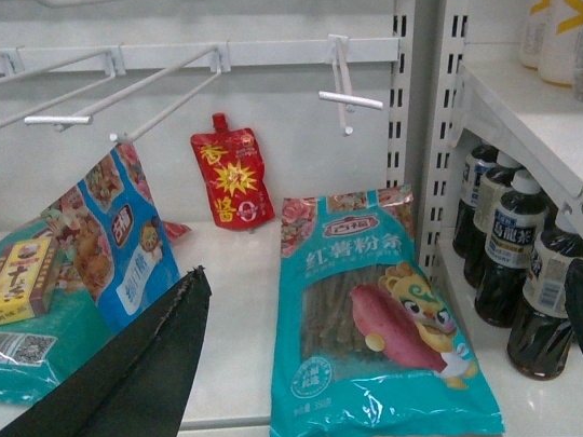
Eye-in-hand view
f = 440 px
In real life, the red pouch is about 0.18 m long.
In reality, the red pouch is 0.09 m wide.
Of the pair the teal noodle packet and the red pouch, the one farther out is the red pouch.
